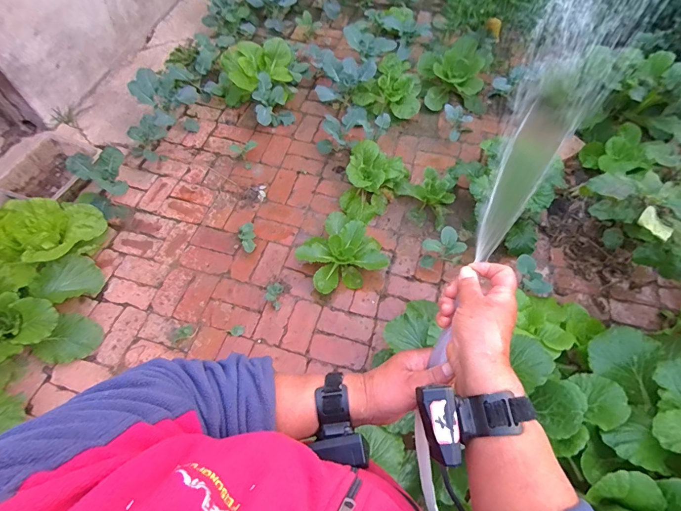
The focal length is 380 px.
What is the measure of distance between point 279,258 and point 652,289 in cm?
155.3

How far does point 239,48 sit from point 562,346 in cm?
200.8

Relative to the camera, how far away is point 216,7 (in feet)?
7.21

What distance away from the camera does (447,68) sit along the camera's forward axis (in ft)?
6.91

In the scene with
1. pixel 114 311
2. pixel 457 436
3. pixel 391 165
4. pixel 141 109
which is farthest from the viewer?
pixel 141 109

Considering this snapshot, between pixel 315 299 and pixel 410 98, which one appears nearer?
pixel 315 299

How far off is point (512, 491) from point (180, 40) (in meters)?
2.63

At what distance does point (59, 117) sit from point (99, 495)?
6.734ft

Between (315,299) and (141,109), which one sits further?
(141,109)

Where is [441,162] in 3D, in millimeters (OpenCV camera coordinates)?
(523, -482, 1983)

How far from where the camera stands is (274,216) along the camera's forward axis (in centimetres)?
172.7

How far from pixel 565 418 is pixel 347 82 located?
173.9 cm

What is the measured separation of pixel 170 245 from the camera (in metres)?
1.61

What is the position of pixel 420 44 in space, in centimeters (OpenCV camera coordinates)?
(49.8, -131.0, 236.2)

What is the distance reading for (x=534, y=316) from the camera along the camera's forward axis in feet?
4.40

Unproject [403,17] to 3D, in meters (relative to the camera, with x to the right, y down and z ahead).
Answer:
(0.406, -1.533, 2.455)

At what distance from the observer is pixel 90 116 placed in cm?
178.0

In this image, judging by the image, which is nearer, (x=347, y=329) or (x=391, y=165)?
(x=347, y=329)

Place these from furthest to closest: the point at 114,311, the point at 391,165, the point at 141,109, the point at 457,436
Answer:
the point at 141,109
the point at 391,165
the point at 114,311
the point at 457,436

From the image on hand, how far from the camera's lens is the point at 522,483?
0.30m

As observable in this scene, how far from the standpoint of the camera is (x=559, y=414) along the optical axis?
1104mm

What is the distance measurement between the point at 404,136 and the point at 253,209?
35.13 inches

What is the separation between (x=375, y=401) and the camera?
40.9 centimetres
